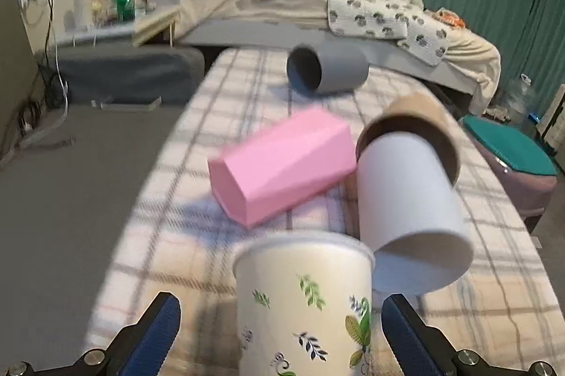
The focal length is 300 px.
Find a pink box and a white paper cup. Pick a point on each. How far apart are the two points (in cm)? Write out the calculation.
Pink box: pixel (300, 156), depth ≈ 19.0 cm
White paper cup: pixel (303, 284), depth ≈ 10.3 cm
Offset across the image ≈ 6.4 cm
Depth offset = 19.0 - 10.3 = 8.7 cm
Total distance = √(offset across the image² + depth offset²) = √(6.4² + 8.7²) = 10.8 cm
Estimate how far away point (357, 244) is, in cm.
11.6
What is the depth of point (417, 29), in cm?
114.7
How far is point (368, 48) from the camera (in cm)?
125.4
